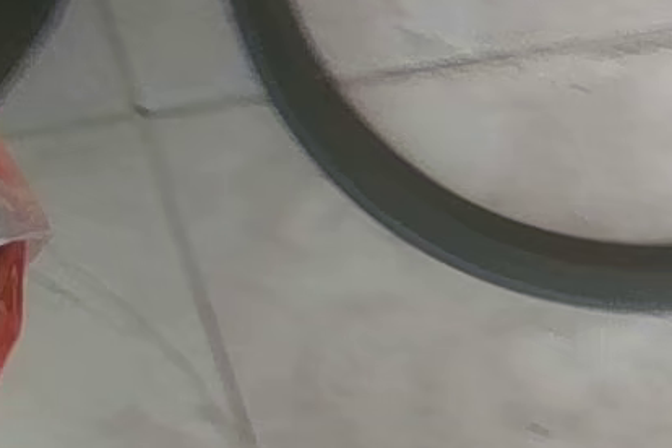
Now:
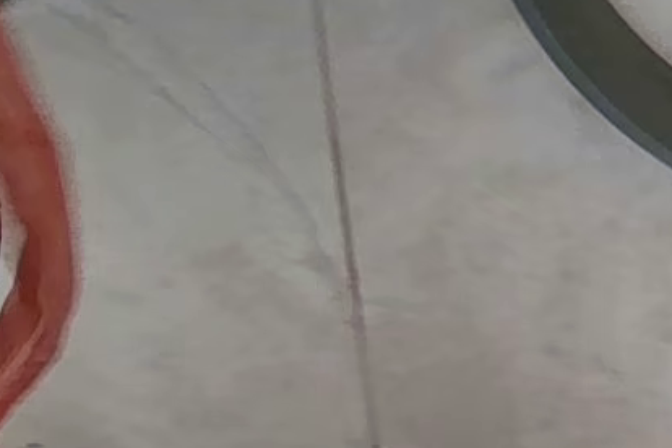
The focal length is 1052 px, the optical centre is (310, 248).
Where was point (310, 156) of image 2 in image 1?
[184, 318]
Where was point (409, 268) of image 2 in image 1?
[288, 403]
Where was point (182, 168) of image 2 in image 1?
[77, 347]
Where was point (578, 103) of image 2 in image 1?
[393, 237]
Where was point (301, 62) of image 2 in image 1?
[161, 240]
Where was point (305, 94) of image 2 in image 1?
[170, 266]
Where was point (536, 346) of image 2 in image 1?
out of view
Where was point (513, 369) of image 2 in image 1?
out of view
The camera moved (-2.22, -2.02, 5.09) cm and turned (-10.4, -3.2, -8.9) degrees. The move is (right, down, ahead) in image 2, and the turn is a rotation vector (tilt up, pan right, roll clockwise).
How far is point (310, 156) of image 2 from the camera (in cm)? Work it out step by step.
Same point in image 1: (184, 318)
Lens distortion: small
With the camera's turn undone = (184, 318) rotated by (10.4, 3.2, 8.9) degrees = (248, 111)
Parallax in x = 248 − 310 = -62 px
Pixels from centre = 248 − 310 = -62 px
Depth = (focal length × move right − pixels from centre × move ahead) / parallax = (1052 × (-2.22) − (-62) × 5.09) / (-62) = (-2335.44 − (-315.58)) / (-62) = -2019.86 / (-62) = 32.6 cm
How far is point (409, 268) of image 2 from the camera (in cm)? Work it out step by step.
Same point in image 1: (288, 403)
Lens distortion: small
With the camera's turn undone = (288, 403) rotated by (10.4, 3.2, 8.9) degrees = (338, 211)
Parallax in x = 338 − 409 = -71 px
Pixels from centre = 338 − 310 = 28 px
Depth = (focal length × move right − pixels from centre × move ahead) / parallax = (1052 × (-2.22) − 28 × 5.09) / (-71) = (-2335.44 − 142.52) / (-71) = -2477.96 / (-71) = 34.9 cm
